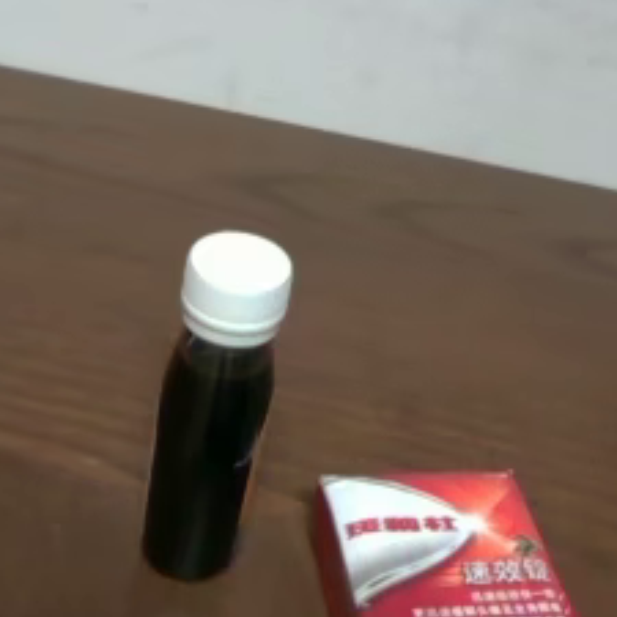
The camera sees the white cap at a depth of 239 mm.
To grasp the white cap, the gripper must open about 28 mm.
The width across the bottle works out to 30 mm.
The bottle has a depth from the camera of 250 mm.
